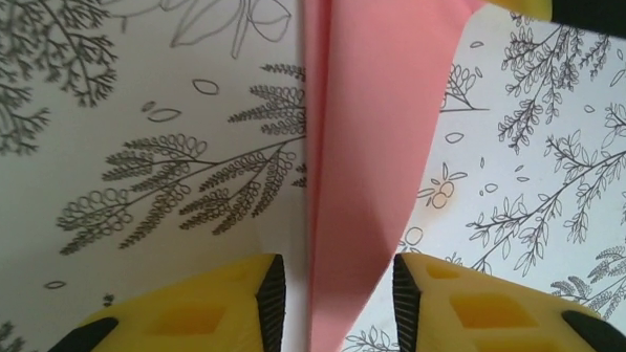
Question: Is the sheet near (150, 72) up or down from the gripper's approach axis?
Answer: up

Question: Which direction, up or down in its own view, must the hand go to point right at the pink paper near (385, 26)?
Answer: up

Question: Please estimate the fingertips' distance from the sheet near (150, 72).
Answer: 6.0 cm

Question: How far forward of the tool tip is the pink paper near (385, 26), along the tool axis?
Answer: 3.2 cm

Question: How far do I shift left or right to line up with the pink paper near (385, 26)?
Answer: right 1.1 cm

